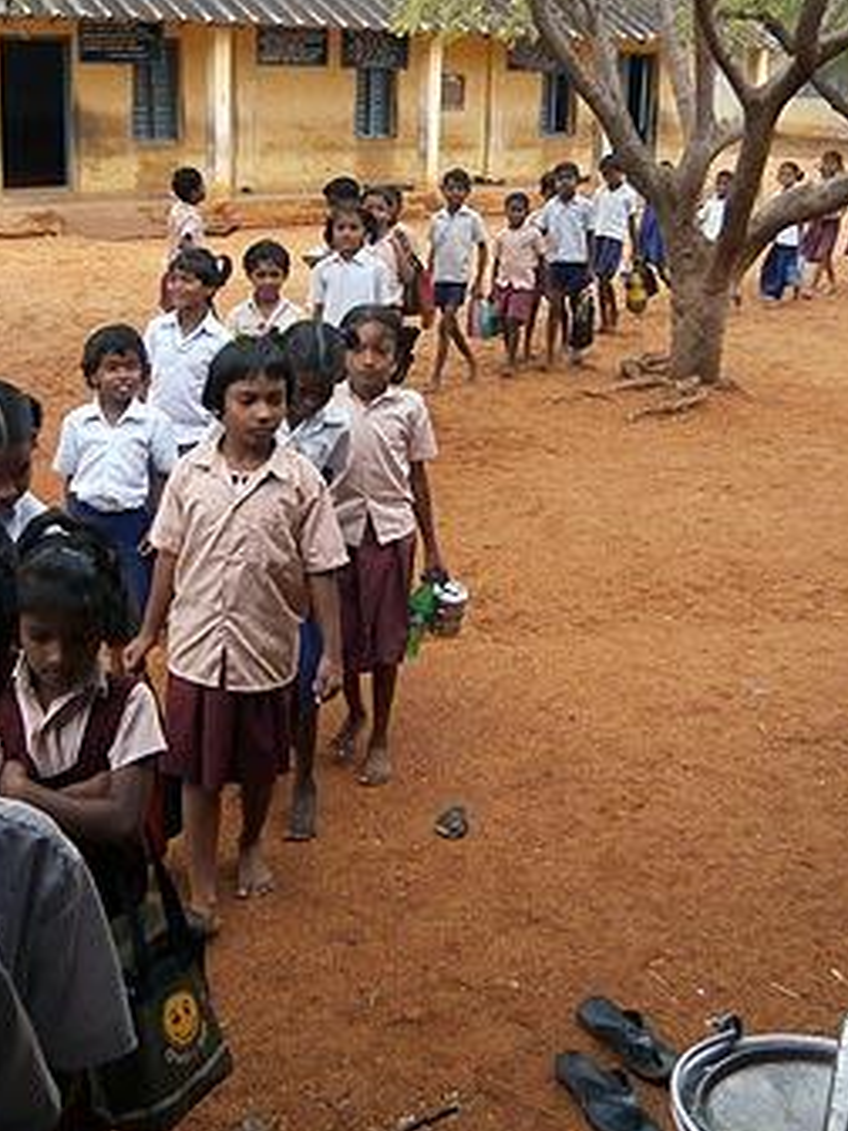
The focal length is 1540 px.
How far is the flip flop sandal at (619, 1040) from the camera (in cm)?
333.2
